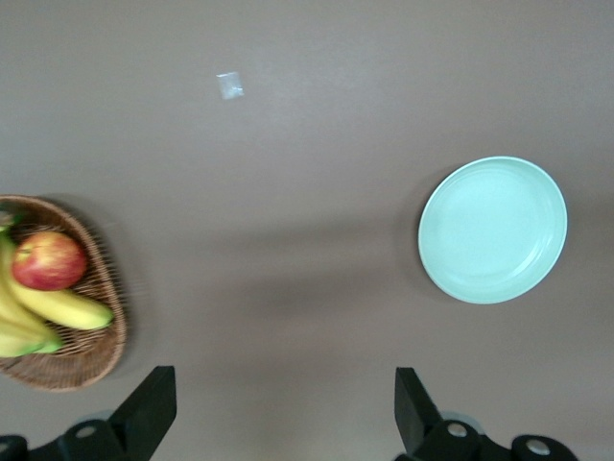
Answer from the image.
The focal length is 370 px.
(1) fingertips to the right of the mint-green plate located at column 492, row 230?
Solution: no
(2) with the gripper stationary, does the red apple located at column 48, row 261 need to move left to line up with it?
Solution: no
